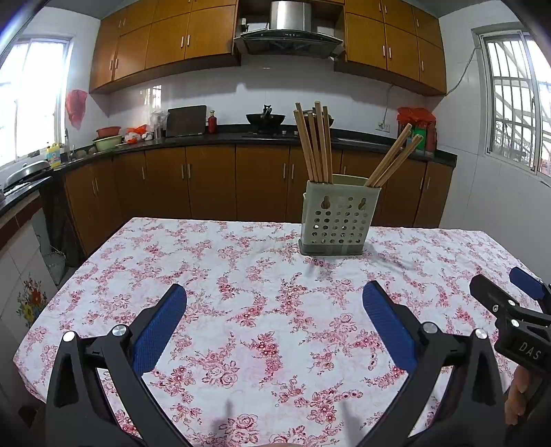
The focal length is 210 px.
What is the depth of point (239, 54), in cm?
142.0
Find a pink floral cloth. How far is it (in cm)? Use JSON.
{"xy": [276, 352], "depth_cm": 20.9}
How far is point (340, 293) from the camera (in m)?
0.300
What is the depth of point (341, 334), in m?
0.232
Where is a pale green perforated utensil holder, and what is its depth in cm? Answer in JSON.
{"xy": [337, 211], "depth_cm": 35.2}
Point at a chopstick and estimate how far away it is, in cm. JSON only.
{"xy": [417, 138], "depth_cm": 25.3}
